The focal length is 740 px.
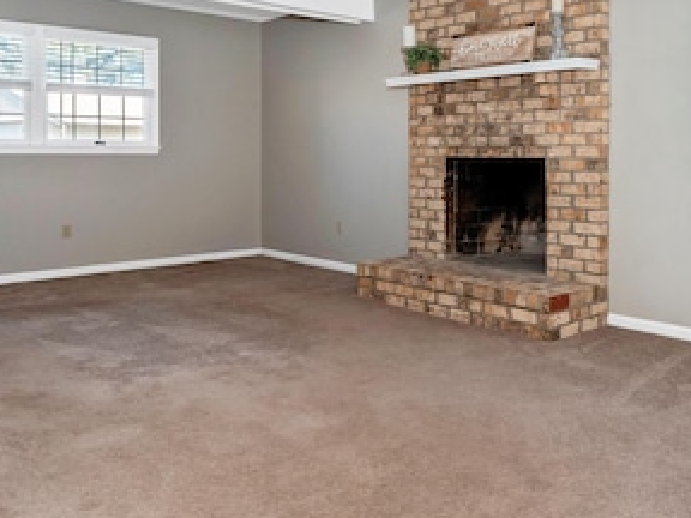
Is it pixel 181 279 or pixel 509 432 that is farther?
pixel 181 279

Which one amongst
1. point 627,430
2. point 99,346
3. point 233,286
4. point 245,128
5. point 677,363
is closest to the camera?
point 627,430

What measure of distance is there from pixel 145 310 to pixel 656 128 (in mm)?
3653

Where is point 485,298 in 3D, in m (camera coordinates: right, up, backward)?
(0.90, -0.24, -4.67)

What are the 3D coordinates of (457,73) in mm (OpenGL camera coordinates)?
(807, 1341, -5150)

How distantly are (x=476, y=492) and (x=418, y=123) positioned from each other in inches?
151

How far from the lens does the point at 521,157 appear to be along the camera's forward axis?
5074mm

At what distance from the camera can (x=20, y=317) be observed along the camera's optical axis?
17.4 feet

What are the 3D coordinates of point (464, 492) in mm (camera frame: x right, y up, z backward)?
(405, -761, -2545)

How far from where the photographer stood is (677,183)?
4250mm

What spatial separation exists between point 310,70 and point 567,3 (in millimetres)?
3066

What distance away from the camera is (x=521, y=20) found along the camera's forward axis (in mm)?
4962

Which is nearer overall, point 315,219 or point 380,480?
point 380,480

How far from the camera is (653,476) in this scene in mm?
2593

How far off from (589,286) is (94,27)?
487cm

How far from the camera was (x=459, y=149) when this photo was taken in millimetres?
5555

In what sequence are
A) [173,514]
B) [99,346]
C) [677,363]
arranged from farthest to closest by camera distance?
[99,346] → [677,363] → [173,514]

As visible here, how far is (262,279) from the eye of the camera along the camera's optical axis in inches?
260

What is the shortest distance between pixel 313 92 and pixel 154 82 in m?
1.50

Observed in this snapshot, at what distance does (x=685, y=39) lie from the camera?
161 inches

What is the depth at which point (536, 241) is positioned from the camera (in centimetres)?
632

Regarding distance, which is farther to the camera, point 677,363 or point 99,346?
point 99,346

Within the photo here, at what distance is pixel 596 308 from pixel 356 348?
1.55 metres
